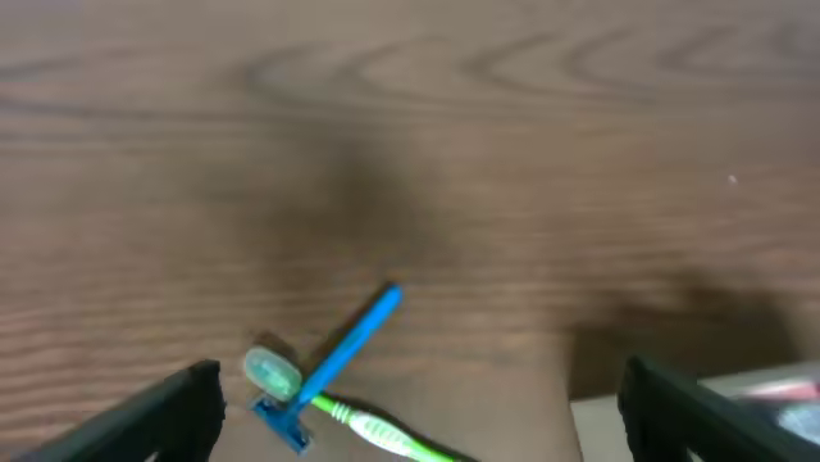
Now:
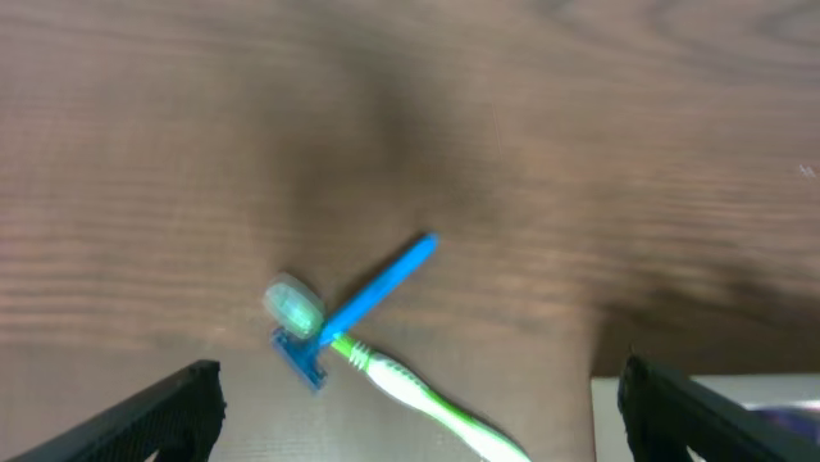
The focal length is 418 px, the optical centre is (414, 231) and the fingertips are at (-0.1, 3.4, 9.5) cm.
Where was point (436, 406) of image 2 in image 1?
[422, 453]
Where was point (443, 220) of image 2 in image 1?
[406, 269]
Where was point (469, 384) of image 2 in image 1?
[452, 424]
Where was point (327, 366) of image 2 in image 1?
[309, 422]
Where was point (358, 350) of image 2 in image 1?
[339, 408]
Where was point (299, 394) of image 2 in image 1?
[284, 455]
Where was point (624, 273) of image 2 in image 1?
[584, 295]
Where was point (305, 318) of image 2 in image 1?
[284, 380]
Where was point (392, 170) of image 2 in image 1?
[352, 229]
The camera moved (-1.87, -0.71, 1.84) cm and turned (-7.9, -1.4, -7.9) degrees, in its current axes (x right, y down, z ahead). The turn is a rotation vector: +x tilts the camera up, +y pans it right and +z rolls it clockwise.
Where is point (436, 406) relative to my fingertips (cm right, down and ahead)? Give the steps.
Match in image 1: (422, 453)
Lens distortion: small
With the camera's turn undone = (422, 453) rotated by (7.9, 1.4, 7.9) degrees = (406, 384)
Shift in x = 406 - 436 = -30 px
Pixels from centre = 406 - 414 = -8 px
Depth = (focal length × move right - pixels from centre × move ahead) / shift = (418 × (-1.87) - (-8) × 1.84) / (-30) = (-781.66 - (-14.72)) / (-30) = -766.94 / (-30) = 25.6 cm
Right of the camera = (x - centre x) × depth / focal length = (436 - 414) × 25.6 / 418 = 1.3 cm
Down from the camera = (y - centre y) × depth / focal length = (406 - 231) × 25.6 / 418 = 10.7 cm
From the fingertips = (right, down, depth) - fingertips = (1.3, 10.7, 25.6) - (-0.1, 3.4, 9.5) = (1.4, 7.3, 16.1) cm
Between the fingers? no
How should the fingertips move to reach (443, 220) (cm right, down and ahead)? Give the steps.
Match in image 1: (406, 269)
Lens distortion: small
With the camera's turn undone = (406, 269) rotated by (7.9, 1.4, 7.9) degrees = (415, 211)
Shift in x = 415 - 443 = -28 px
Pixels from centre = 415 - 414 = 1 px
Depth = (focal length × move right - pixels from centre × move ahead) / shift = (418 × (-1.87) - 1 × 1.84) / (-28) = (-781.66 - 1.84) / (-28) = -783.5 / (-28) = 28.0 cm
Right of the camera = (x - centre x) × depth / focal length = (443 - 414) × 28.0 / 418 = 1.9 cm
Down from the camera = (y - centre y) × depth / focal length = (220 - 231) × 28.0 / 418 = -0.7 cm
From the fingertips = (right, down, depth) - fingertips = (1.9, -0.7, 28.0) - (-0.1, 3.4, 9.5) = (2.0, -4.1, 18.5) cm
Between the fingers? no
